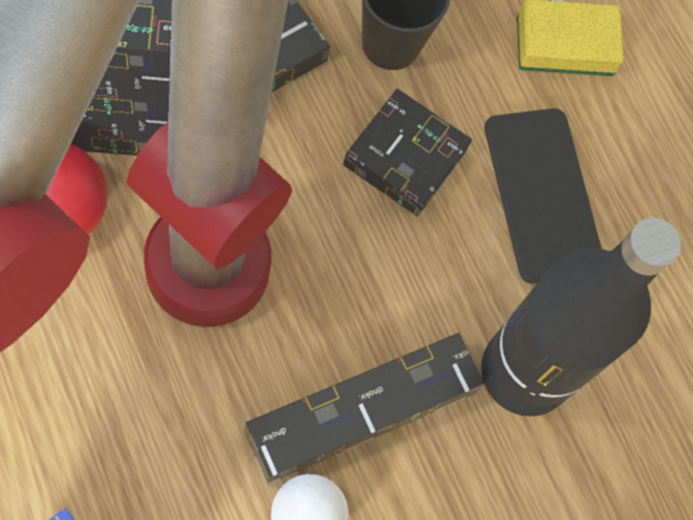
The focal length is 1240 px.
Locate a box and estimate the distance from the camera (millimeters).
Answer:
(406,152), 1030 millimeters

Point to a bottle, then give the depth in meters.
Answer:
(576, 320), 0.804 meters

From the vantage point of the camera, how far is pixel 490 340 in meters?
1.003

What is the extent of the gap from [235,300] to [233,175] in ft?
0.701

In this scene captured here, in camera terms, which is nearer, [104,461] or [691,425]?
[104,461]

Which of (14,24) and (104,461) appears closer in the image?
(14,24)

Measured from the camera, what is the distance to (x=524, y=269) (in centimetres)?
102.6

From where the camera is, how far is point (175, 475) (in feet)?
3.105

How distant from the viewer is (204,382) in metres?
0.973

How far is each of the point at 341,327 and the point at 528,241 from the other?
0.570 ft

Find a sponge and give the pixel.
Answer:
(569, 37)

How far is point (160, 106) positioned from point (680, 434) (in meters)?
0.488

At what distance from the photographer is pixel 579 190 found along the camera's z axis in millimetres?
1056

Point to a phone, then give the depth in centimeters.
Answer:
(540, 188), 105.3 centimeters

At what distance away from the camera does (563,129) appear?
1074 millimetres

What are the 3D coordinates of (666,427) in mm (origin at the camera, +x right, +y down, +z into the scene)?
(259, 135, 1004)

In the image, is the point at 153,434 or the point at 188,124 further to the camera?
the point at 153,434

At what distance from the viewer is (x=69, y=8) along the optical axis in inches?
16.28

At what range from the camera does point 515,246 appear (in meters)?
1.034

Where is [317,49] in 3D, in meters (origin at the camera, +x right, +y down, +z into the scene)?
(-0.025, -0.178, 1.051)

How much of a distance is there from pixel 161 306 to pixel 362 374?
0.169 meters
